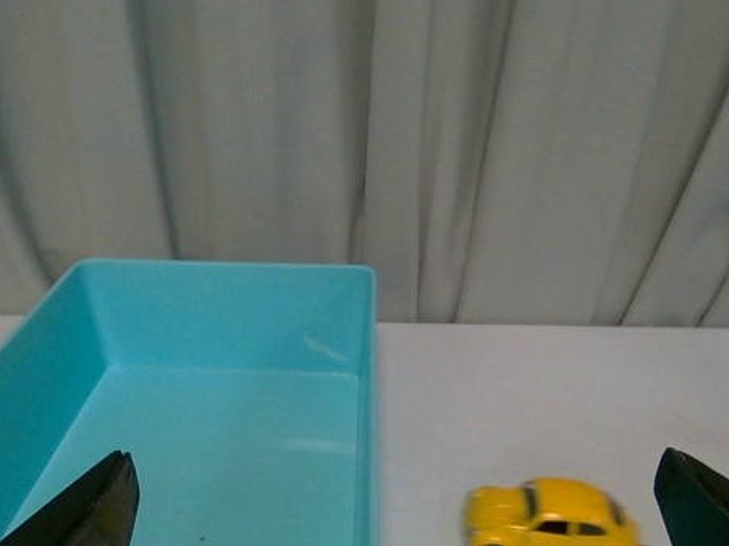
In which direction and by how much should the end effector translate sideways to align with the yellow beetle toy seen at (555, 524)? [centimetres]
right by 12.4 centimetres
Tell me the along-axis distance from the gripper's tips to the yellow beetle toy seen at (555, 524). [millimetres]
190 millimetres
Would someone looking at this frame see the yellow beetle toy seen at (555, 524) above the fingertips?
no
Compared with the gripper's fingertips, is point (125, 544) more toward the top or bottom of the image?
bottom
